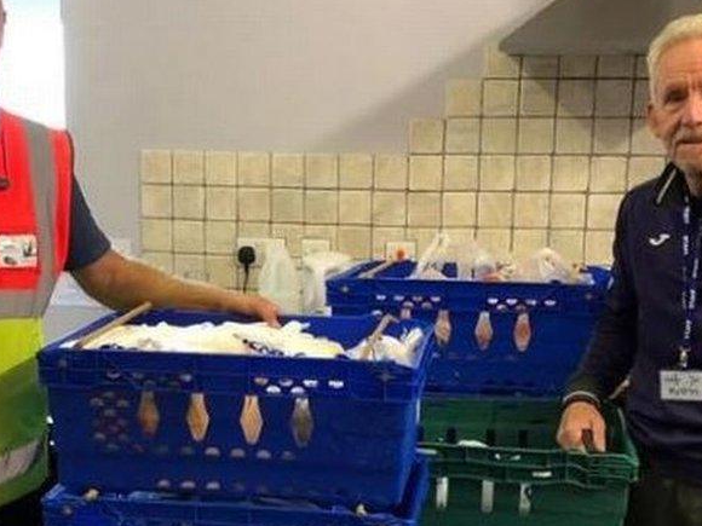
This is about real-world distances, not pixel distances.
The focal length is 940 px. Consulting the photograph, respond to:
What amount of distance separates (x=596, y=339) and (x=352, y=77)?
126 cm

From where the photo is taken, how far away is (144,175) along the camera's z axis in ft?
9.42

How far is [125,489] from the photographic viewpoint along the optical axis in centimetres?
123

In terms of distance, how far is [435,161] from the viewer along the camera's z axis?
2731mm

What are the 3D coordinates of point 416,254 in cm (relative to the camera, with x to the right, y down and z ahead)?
(19, -2, 276)

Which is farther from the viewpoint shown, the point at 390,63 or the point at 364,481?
the point at 390,63

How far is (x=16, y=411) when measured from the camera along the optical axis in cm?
144

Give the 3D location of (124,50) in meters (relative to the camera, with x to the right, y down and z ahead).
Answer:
(-0.69, -0.65, 2.83)

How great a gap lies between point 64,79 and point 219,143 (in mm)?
535

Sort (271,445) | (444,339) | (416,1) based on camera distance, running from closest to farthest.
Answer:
(271,445)
(444,339)
(416,1)

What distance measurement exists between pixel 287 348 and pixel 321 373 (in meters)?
0.11

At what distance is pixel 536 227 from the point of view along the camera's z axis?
2715mm

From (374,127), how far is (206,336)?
5.23ft

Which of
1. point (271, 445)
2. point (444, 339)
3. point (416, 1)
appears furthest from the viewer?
point (416, 1)

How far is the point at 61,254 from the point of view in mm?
1519

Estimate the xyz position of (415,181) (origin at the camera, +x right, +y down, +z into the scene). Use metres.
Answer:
(0.19, -0.23, 2.75)

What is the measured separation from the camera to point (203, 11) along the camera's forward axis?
2785 mm

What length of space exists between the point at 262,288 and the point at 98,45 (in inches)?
35.3

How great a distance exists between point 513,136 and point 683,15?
0.55m

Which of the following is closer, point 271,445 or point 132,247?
point 271,445

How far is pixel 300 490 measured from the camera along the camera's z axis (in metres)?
1.20

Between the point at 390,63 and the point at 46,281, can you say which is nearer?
the point at 46,281

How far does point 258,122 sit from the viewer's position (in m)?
2.81
